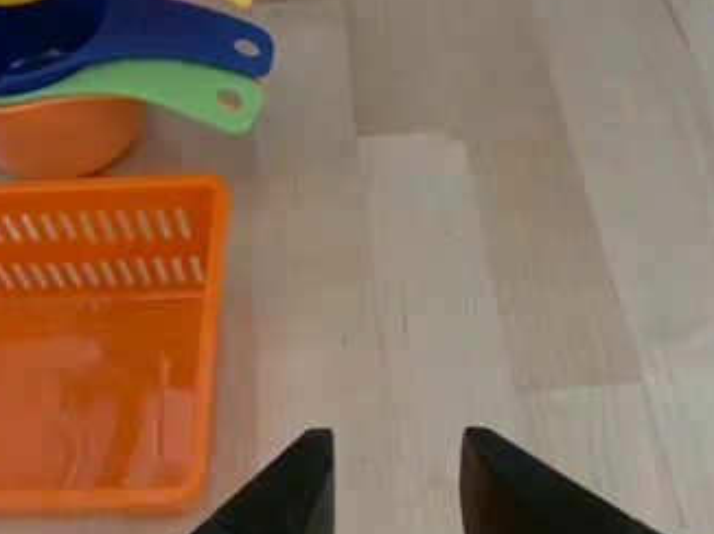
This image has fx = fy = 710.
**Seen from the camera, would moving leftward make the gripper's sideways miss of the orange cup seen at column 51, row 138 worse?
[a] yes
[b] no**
b

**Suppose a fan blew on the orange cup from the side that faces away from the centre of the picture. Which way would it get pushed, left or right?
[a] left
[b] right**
b

